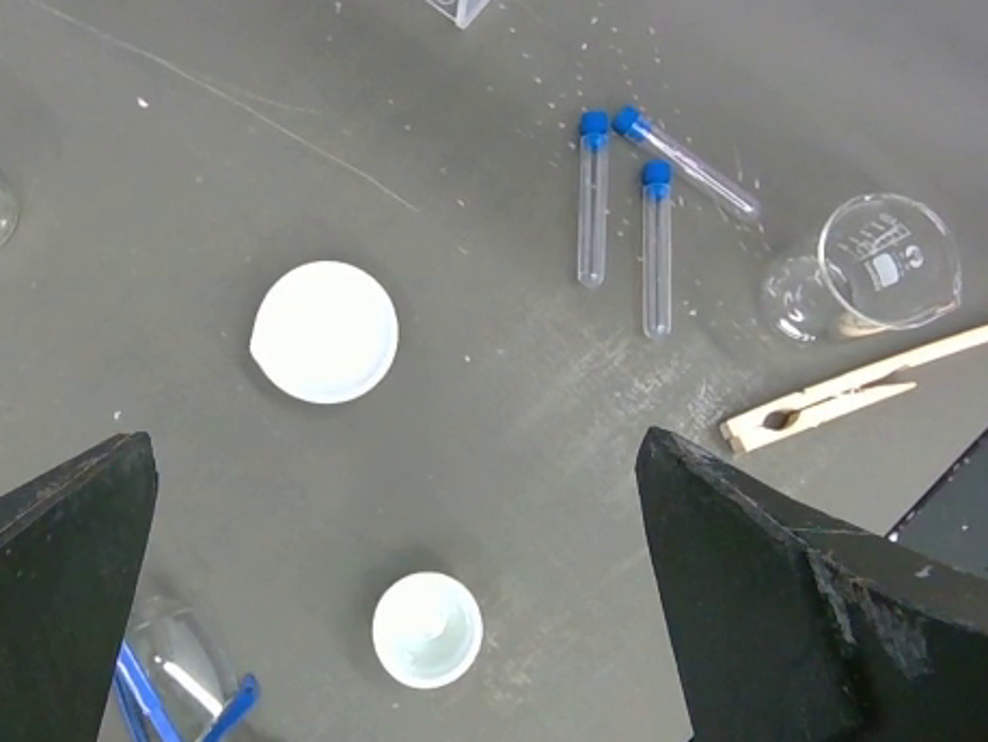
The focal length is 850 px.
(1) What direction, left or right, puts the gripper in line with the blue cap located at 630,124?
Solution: Right
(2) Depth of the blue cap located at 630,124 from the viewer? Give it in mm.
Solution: 416mm
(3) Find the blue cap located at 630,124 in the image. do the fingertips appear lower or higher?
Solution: Lower
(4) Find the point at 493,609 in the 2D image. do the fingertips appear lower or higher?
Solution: Higher
